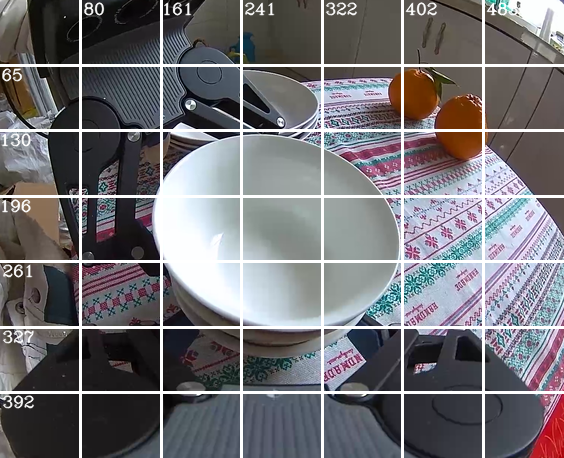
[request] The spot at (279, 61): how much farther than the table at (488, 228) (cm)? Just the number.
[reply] 138
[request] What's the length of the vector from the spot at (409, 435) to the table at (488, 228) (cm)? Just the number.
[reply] 30
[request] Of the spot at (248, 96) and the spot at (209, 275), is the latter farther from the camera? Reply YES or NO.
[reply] NO
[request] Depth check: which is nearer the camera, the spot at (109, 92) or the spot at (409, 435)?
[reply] spot at (409, 435)
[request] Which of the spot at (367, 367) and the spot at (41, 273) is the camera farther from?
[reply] spot at (41, 273)
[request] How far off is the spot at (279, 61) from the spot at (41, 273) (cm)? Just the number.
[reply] 188
